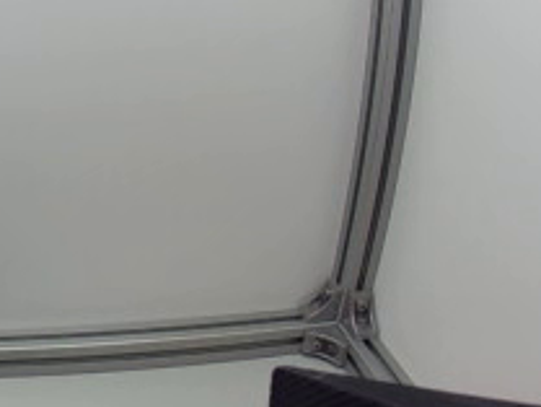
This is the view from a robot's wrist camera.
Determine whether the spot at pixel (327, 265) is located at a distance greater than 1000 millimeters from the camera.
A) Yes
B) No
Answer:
B) No
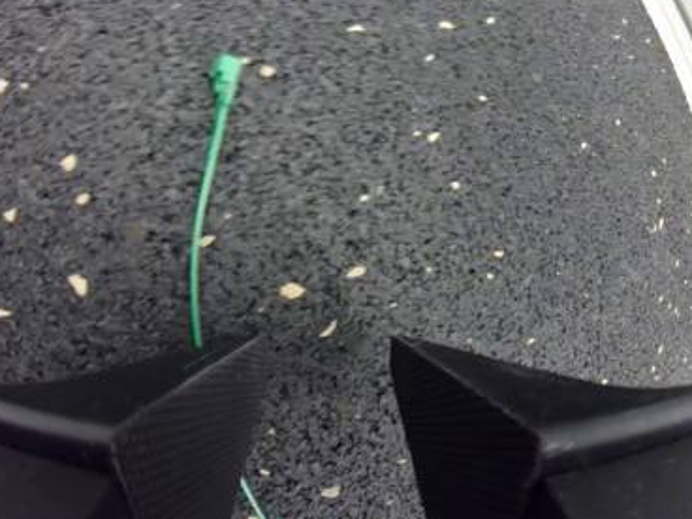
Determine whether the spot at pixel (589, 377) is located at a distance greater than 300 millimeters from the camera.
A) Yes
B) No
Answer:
B) No
